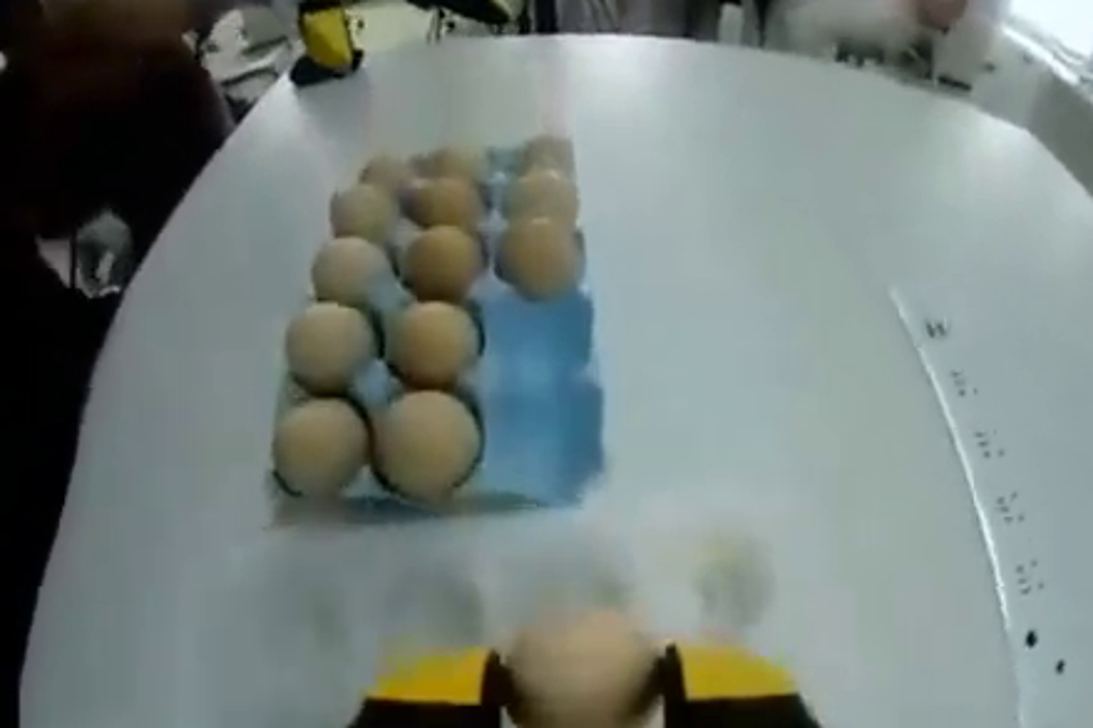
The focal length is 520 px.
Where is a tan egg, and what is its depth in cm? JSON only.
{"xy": [430, 438], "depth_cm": 18.2}
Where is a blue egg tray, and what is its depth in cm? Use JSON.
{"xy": [535, 393], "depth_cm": 21.9}
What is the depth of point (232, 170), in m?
0.38
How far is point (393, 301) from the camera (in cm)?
23.0
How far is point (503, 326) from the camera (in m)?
0.23
